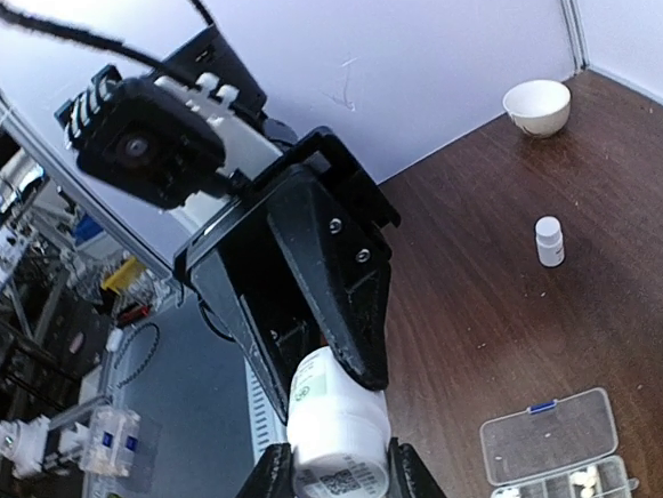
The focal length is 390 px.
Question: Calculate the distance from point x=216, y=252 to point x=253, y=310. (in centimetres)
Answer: 3.0 centimetres.

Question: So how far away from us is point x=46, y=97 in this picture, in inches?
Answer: 20.4 inches.

